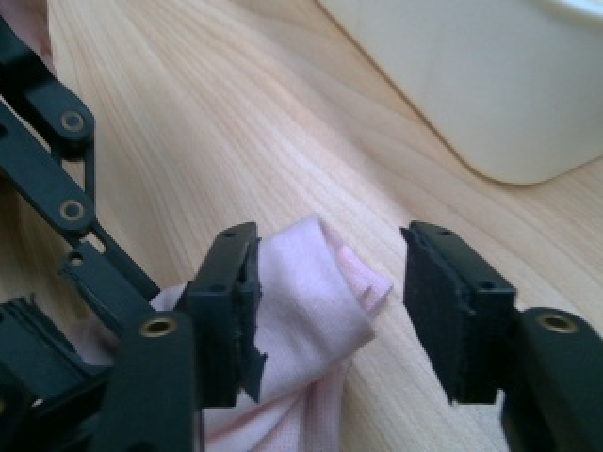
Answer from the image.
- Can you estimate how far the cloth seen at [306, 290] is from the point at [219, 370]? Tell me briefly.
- The distance is about 5.0 centimetres.
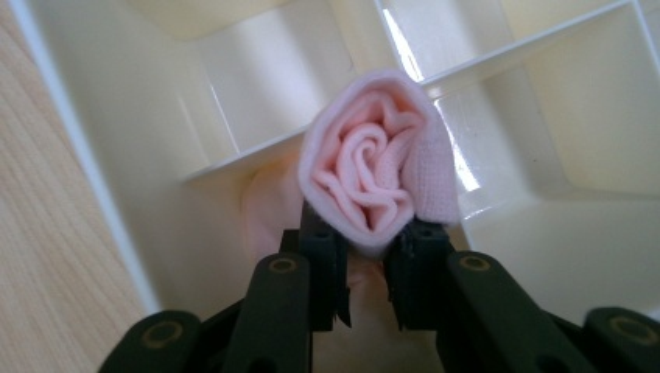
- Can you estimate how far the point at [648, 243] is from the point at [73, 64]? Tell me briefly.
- The distance is about 19.6 centimetres.
